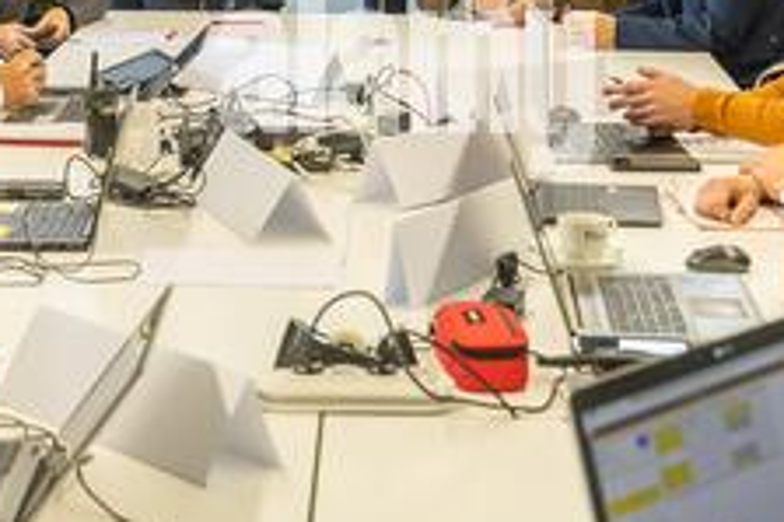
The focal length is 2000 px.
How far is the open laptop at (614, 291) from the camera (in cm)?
260.9
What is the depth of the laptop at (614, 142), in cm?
384.4
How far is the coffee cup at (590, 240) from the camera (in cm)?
283.0
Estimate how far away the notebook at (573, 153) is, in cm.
331.1
